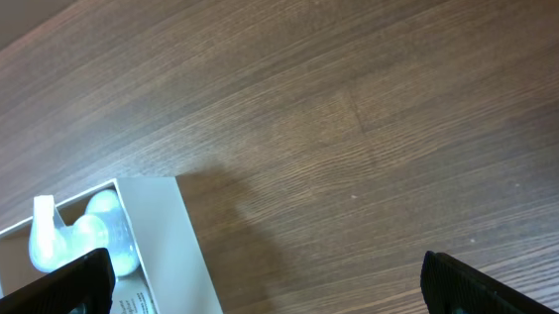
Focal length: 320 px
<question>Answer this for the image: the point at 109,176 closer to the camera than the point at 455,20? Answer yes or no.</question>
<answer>no</answer>
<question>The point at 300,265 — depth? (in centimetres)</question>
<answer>35.7</answer>
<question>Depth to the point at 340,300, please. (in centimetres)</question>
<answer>34.6</answer>
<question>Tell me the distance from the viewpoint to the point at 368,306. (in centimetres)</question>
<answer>33.9</answer>
